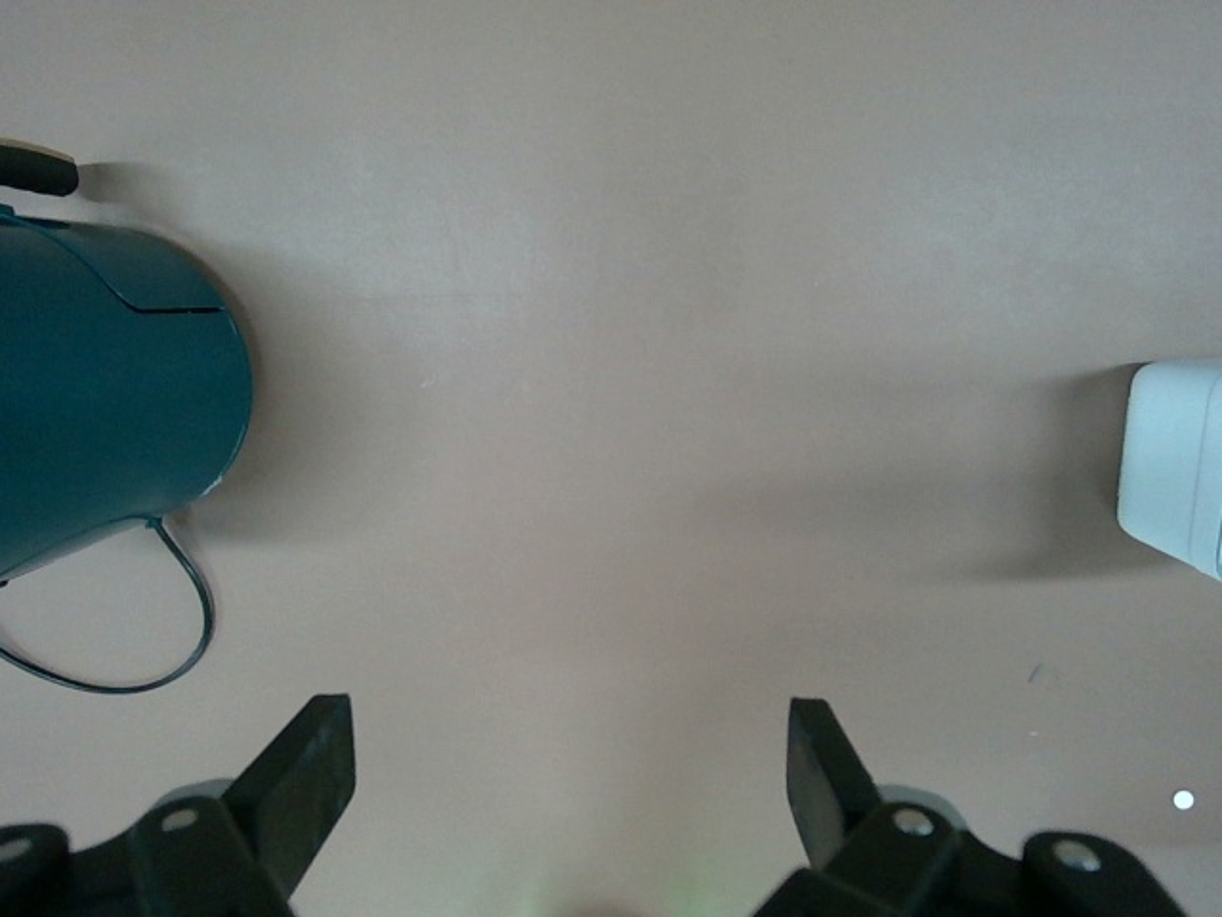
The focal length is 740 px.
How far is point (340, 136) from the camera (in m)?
0.55
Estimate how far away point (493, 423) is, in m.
0.60
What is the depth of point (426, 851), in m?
0.68
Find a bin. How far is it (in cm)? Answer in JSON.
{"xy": [1175, 469], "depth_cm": 51.7}
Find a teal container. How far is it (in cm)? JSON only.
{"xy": [115, 411], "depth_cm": 43.0}
